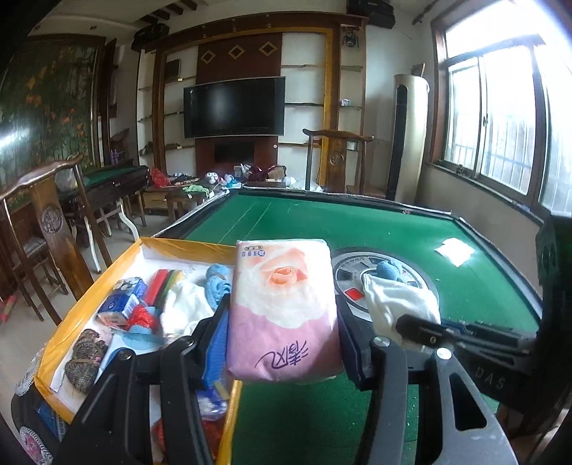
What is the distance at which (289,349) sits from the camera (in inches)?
3.46

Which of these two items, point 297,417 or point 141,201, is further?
point 141,201

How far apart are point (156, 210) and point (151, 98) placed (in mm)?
1549

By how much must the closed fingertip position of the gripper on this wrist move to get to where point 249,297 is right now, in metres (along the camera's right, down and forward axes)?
(-0.016, -0.009, -0.028)

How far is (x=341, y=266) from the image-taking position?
37.5 centimetres

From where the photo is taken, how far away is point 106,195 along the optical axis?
4.073ft

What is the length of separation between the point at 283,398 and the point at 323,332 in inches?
5.34

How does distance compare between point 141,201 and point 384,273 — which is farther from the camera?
point 141,201

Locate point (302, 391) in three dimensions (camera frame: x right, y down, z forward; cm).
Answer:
(1.9, 14.6, 17.9)

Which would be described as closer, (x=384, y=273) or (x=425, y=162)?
(x=384, y=273)

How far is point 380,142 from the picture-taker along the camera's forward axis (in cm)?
200.9

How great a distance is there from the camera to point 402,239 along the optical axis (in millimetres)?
473

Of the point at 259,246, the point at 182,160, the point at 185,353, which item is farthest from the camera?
the point at 182,160

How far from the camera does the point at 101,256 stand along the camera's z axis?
1558 millimetres

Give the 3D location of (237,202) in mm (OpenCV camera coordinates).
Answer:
(-137, -121, 653)

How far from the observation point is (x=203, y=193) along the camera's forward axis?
5.580 feet

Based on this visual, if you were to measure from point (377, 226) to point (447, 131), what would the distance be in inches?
76.33

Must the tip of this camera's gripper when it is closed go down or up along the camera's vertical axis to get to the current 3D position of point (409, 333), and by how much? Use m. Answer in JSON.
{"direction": "down", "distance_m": 0.033}

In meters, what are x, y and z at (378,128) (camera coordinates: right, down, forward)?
(0.984, -1.177, 1.908)

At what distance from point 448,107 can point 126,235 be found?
11.636ft

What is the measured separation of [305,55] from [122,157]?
282.5 cm

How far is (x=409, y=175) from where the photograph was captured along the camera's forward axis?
1.783 meters

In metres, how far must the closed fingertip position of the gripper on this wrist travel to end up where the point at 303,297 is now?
0.031

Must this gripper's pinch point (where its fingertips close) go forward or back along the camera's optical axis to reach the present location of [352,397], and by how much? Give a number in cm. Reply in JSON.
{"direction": "forward", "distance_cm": 4.0}

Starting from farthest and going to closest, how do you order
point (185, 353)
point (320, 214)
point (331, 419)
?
point (320, 214)
point (331, 419)
point (185, 353)

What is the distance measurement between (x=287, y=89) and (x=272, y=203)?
1.988 meters

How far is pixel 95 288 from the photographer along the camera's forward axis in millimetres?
215
